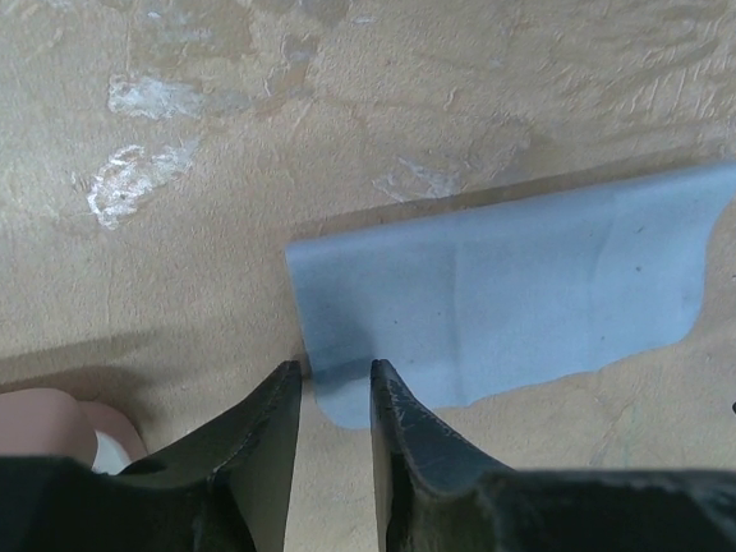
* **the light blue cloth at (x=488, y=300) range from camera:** 16 centimetres
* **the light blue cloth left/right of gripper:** right
